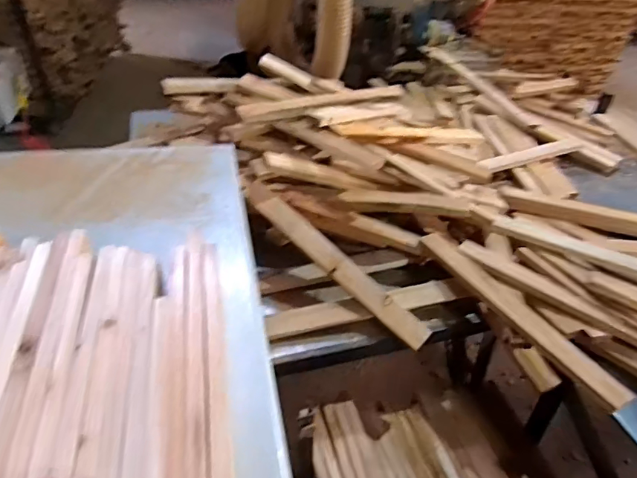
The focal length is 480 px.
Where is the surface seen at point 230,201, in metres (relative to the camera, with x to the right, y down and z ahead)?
(-0.151, -0.062, 0.846)

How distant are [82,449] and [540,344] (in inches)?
28.64

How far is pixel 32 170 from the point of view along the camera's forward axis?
83.8cm

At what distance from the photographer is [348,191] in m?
1.14

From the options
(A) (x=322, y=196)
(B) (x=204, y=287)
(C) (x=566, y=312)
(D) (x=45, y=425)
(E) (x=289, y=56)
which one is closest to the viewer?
(D) (x=45, y=425)

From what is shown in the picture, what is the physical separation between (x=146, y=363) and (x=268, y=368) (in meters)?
0.14

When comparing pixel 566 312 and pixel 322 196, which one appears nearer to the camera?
pixel 566 312

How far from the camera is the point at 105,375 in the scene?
1.600ft

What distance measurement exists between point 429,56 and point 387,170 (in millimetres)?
1206

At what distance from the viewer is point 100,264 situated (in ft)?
2.04

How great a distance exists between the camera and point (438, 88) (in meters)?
1.99

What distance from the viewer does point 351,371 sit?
1641 millimetres

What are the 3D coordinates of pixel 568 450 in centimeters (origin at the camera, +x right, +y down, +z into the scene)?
(72.1, 60.7, 130.7)

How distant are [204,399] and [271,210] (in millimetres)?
581

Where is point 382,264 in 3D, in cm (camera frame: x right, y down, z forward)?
(14.5, 5.8, 106.7)

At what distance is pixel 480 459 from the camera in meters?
0.89

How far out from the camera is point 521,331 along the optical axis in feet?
2.81

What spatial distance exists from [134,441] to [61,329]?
173 mm

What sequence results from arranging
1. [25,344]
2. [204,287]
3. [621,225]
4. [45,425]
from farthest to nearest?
[621,225] → [204,287] → [25,344] → [45,425]

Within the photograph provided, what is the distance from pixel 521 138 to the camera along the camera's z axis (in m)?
1.69

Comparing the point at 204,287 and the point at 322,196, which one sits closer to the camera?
the point at 204,287

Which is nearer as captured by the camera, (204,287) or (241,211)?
(204,287)

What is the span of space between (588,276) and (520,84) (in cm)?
113.9
